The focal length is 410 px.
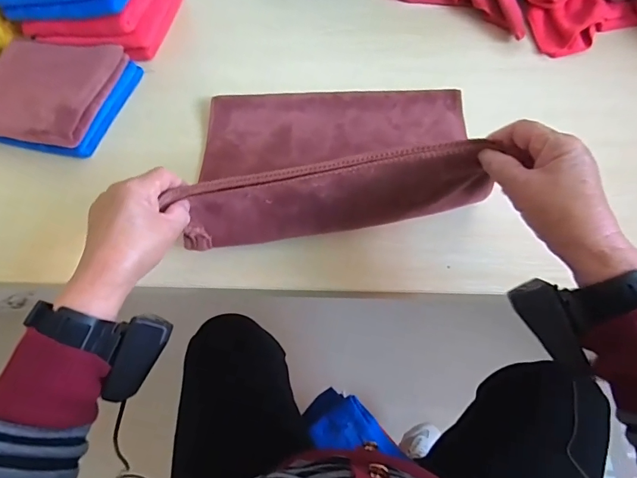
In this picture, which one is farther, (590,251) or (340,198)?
(340,198)

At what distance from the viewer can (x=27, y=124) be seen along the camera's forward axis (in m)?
0.499

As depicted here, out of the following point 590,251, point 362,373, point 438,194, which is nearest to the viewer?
point 590,251

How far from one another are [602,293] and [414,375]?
858 millimetres

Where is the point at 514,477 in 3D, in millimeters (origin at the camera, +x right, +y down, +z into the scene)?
(259, 316, 542)

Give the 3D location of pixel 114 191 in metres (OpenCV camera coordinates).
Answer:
(-0.176, -0.041, 0.351)

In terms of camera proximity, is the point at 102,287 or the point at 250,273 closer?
the point at 102,287

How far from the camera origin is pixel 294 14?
68.8cm

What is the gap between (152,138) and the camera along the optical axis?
2.043ft

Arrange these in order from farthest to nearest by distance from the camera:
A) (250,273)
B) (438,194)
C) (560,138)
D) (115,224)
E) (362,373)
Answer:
1. (362,373)
2. (250,273)
3. (438,194)
4. (115,224)
5. (560,138)

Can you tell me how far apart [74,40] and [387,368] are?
977 mm

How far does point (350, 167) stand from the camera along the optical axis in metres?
0.365

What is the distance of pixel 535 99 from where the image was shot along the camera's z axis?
0.580 metres

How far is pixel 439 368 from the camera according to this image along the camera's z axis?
3.406ft

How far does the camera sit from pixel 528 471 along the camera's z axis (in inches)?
20.70

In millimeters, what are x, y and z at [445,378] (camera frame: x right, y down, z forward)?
(317, 347, 1019)

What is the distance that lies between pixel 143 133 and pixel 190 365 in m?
0.356

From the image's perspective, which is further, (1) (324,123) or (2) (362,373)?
(2) (362,373)

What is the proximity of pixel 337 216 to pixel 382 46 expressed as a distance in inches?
15.53

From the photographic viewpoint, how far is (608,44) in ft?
1.917

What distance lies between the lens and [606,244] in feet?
0.870

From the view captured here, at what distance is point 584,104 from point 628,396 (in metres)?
0.446

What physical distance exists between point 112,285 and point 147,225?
0.186 ft
